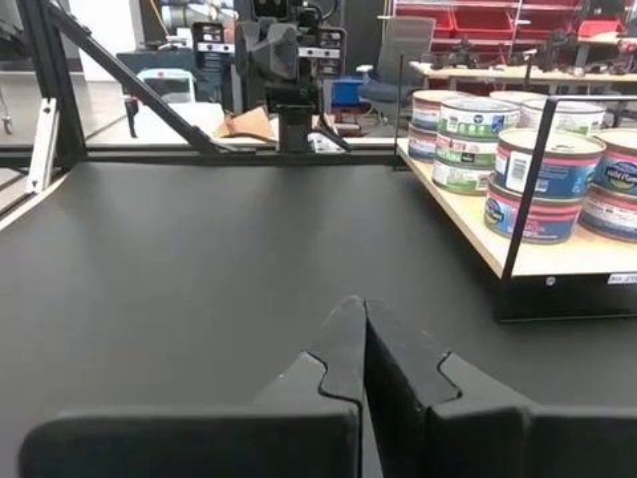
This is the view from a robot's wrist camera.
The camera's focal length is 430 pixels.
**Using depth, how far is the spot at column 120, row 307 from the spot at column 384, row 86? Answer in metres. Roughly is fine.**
3.56

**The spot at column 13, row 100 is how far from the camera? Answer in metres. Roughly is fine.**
4.37

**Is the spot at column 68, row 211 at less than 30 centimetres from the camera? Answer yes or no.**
No

